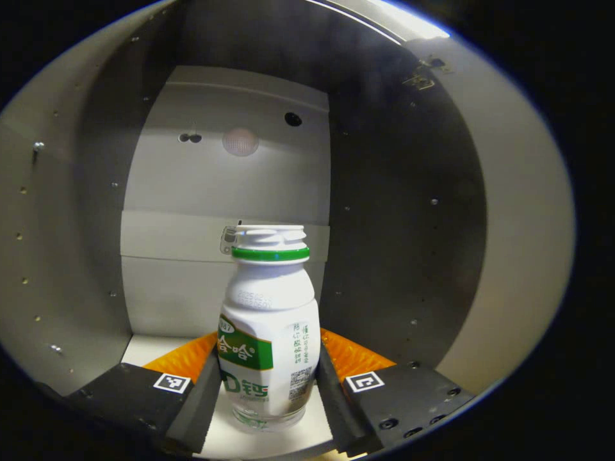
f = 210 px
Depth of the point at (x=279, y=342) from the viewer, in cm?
7.8 cm

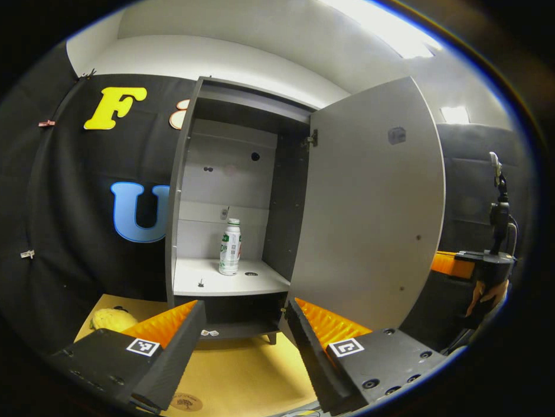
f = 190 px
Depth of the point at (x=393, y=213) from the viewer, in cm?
29.9 cm

